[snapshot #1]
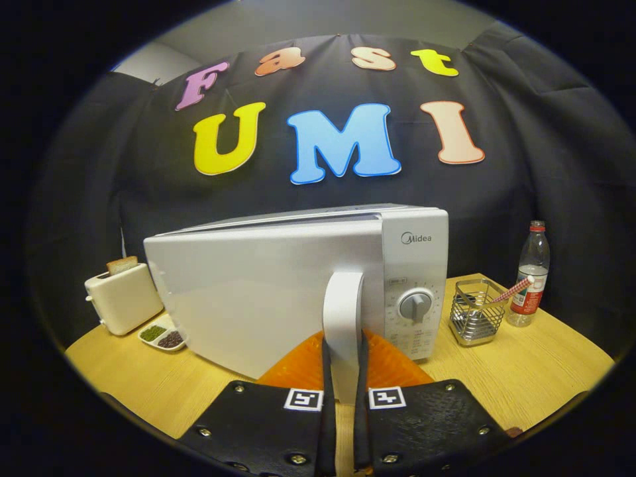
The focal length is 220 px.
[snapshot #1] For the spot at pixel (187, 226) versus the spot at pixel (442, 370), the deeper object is the spot at pixel (187, 226).
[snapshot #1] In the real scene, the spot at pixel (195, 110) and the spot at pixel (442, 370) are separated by 121.4 centimetres, point to point.
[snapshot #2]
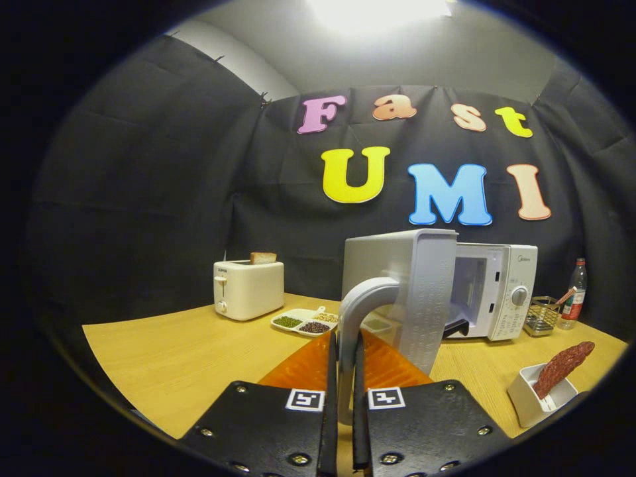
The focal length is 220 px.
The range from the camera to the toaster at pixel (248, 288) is 50.2 centimetres.
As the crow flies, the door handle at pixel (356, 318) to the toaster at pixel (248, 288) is 44.1 centimetres.
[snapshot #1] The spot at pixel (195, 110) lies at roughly 67.7 centimetres from the camera.
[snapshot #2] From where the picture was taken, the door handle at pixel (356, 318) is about 11.6 centimetres away.
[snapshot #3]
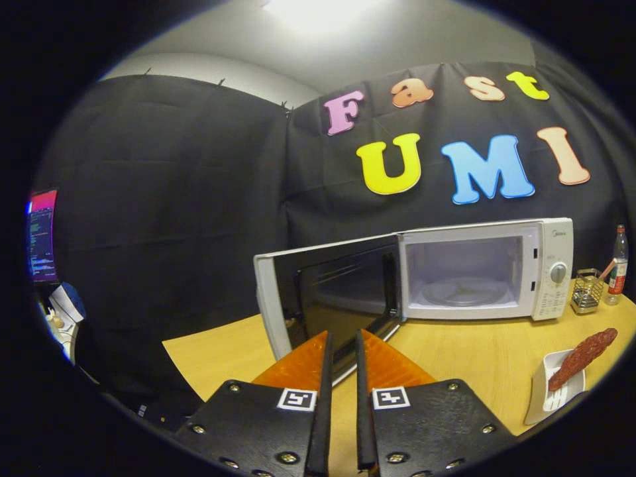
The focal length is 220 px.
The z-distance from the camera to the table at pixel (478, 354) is 22.9 centimetres.
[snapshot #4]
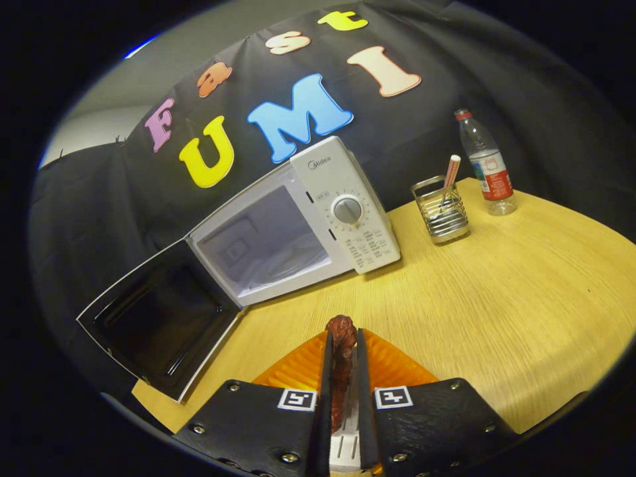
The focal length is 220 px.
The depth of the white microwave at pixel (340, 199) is 29.0 centimetres.
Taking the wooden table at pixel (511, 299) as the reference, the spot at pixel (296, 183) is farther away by 17.7 centimetres.
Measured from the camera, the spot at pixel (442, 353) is 14.2 centimetres away.
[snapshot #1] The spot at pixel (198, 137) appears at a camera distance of 67.5 centimetres.
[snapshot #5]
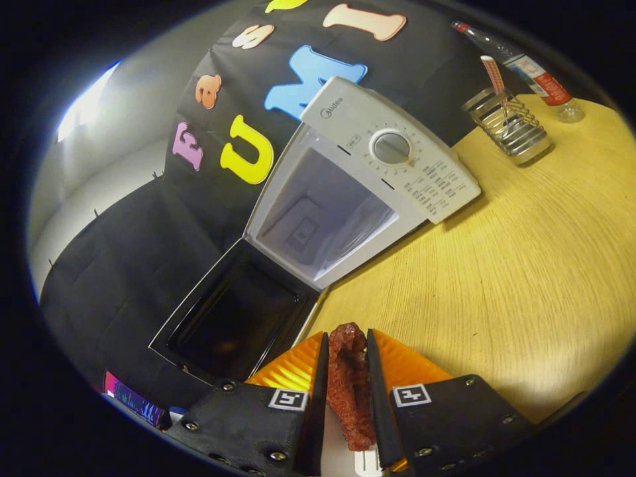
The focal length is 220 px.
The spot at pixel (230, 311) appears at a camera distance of 35.1 centimetres.
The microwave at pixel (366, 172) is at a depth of 24.2 centimetres.
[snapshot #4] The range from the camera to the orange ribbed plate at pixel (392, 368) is 8.6 centimetres.
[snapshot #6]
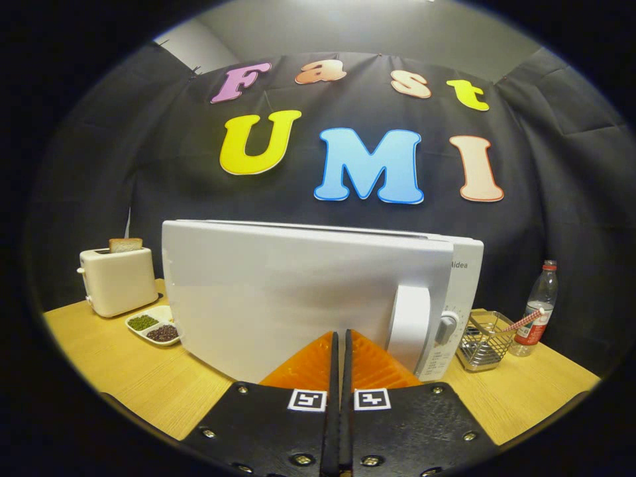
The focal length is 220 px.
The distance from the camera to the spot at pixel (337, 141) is 65.2 centimetres.
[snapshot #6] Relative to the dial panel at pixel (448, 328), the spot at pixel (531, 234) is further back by 25.4 centimetres.
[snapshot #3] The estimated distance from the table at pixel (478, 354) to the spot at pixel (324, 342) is 30.6 centimetres.
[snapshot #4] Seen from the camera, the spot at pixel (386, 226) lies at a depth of 30.1 centimetres.
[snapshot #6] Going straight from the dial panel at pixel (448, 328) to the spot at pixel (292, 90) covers 102.2 centimetres.
